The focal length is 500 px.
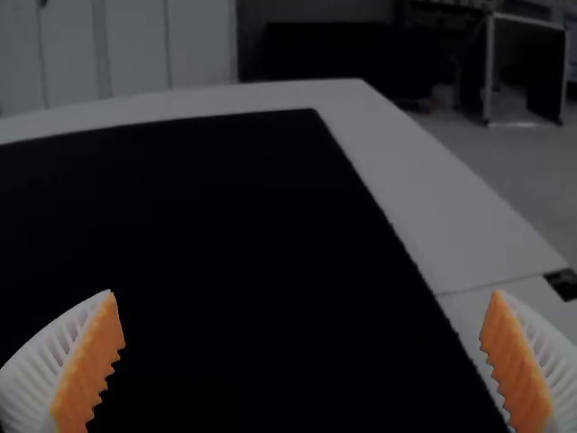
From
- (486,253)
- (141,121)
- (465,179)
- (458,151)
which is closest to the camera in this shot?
(486,253)

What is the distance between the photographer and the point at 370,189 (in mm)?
618

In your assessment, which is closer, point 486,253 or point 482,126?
point 486,253

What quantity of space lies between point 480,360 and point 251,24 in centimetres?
357.4

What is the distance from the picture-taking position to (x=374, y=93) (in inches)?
39.84

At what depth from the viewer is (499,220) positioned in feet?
1.812

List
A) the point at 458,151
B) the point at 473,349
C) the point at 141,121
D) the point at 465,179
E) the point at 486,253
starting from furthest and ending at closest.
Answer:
the point at 458,151, the point at 141,121, the point at 465,179, the point at 486,253, the point at 473,349

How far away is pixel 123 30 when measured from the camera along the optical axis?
296.7 cm

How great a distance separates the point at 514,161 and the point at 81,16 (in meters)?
2.935

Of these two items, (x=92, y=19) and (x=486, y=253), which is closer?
(x=486, y=253)

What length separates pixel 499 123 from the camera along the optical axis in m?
3.095

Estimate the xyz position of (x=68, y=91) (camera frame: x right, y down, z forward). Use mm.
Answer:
(-1611, -956, 3089)

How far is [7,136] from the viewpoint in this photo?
84.3 centimetres

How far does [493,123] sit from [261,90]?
100.08 inches

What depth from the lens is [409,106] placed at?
3.373 meters

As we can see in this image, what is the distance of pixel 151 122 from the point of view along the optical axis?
2.719ft

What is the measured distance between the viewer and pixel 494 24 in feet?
8.911

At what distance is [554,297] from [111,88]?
3304 mm

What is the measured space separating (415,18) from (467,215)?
3.395 metres

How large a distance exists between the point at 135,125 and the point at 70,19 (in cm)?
267.4

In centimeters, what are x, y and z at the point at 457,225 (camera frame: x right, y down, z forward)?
(18.5, -0.1, 54.3)

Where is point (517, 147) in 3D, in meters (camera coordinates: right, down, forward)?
(1.382, -0.488, 2.793)

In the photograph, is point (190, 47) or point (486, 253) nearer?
point (486, 253)
